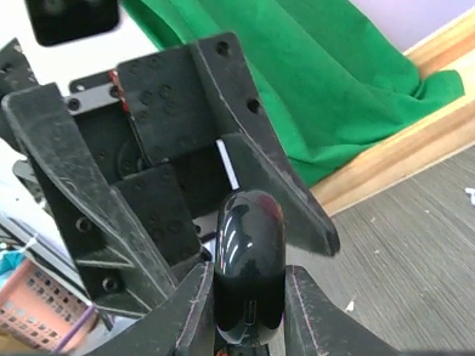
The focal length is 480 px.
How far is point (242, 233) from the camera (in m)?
0.130
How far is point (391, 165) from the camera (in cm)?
54.8
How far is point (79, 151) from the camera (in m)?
0.192
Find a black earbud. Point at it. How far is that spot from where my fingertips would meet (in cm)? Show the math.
Where the fingertips would meet: at (250, 275), depth ≈ 14.9 cm
Black earbud: at (252, 225), depth ≈ 13.0 cm
Forward = object depth - fingertip depth = 13.0 - 14.9 = -1.9 cm
Right of the fingertips ≈ 0.1 cm
Down from the fingertips ≈ -1.6 cm
Straight-line distance = √(forward² + right² + down²) = √((-1.9)² + 0.1² + (-1.6)²) = 2.5 cm
